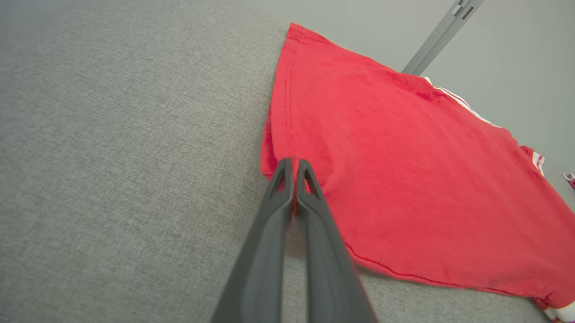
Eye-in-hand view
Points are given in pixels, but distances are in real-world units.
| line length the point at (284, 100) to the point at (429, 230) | 16.2 centimetres |
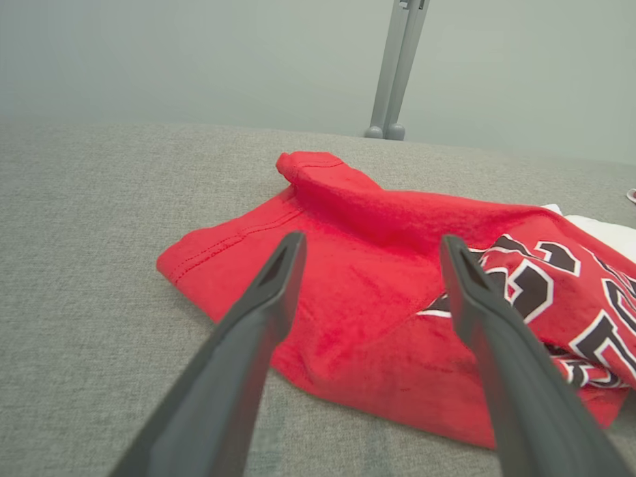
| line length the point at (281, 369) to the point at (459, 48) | 67.4 centimetres |
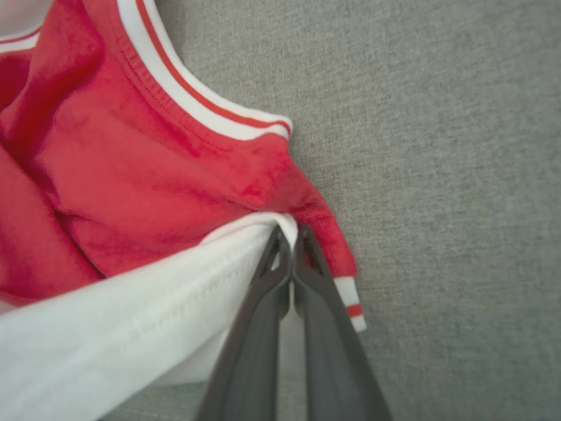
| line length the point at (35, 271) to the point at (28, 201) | 3.1 centimetres |
